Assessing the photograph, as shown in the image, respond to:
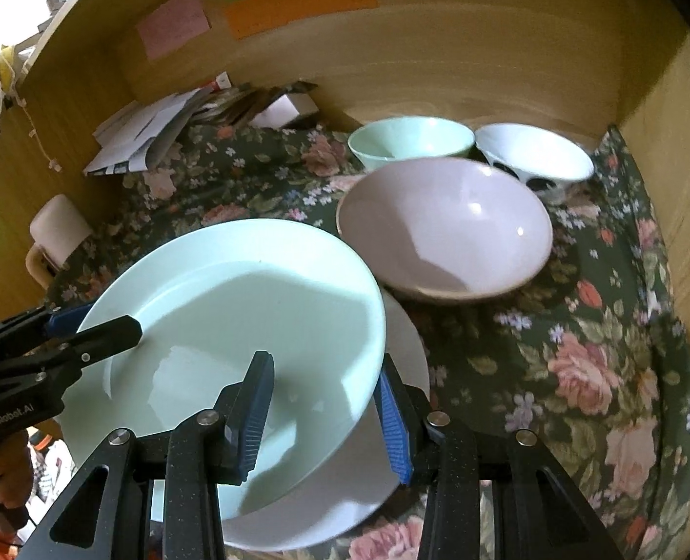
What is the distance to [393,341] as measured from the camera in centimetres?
16.6

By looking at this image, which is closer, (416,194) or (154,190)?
(416,194)

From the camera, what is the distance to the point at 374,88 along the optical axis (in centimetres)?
34.1

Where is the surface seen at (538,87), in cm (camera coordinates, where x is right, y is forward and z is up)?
(24.6, 25.9, 23.9)

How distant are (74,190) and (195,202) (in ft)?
0.75

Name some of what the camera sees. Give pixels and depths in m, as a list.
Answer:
- white bowl (533, 155): 0.302 m
- pale green plate (231, 316): 0.157 m
- green bowl (411, 141): 0.358 m
- white plate (377, 453): 0.133 m
- floral cloth (572, 355): 0.158 m
- pink bowl (445, 229): 0.250 m

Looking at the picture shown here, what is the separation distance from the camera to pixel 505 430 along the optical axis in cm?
13.8

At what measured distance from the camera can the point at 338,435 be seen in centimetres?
9.3

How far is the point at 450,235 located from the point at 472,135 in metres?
0.14

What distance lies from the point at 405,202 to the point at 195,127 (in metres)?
0.27

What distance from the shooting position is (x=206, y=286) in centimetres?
17.5

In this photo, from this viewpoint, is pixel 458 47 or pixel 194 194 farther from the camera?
pixel 194 194

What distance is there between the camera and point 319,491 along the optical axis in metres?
0.13

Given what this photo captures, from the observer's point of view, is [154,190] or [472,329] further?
[154,190]

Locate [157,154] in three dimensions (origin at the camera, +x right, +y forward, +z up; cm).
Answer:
(-21.7, 28.3, 15.1)

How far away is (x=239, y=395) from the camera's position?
8.3cm

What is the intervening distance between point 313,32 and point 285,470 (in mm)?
435

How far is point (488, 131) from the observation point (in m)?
0.31
